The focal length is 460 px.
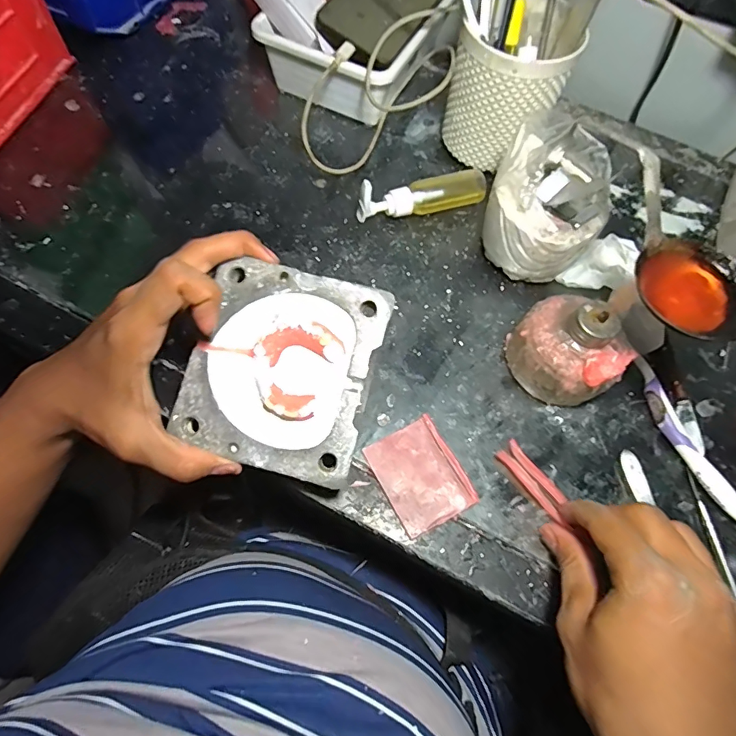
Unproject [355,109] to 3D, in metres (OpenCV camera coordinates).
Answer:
(-0.012, -0.248, 0.445)

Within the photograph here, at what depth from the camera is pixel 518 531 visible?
308 millimetres

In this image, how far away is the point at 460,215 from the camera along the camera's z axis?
41.8cm

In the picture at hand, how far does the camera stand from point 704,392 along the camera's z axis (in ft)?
1.17

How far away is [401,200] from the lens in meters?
0.40

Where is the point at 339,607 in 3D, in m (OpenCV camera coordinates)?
(-0.020, 0.165, 0.320)

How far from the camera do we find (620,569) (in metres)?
0.23

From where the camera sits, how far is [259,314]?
296 mm

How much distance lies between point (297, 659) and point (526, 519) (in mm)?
171

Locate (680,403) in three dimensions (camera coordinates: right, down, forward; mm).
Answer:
(234, 26, 348)

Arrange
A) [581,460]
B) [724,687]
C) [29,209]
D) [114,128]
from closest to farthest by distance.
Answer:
[724,687]
[581,460]
[29,209]
[114,128]

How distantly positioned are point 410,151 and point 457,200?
8.0 cm

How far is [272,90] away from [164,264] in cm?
32.4

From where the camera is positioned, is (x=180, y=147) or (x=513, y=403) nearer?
(x=513, y=403)

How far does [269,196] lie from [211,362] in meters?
0.19

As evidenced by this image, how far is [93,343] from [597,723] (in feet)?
1.06

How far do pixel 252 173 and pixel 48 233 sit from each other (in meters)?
0.18

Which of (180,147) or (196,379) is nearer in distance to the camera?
(196,379)

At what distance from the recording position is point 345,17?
40.7 centimetres

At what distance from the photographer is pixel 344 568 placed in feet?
1.25

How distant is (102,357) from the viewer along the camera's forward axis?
26.3 centimetres

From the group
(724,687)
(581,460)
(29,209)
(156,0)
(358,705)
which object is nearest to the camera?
(724,687)

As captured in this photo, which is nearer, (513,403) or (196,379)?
(196,379)
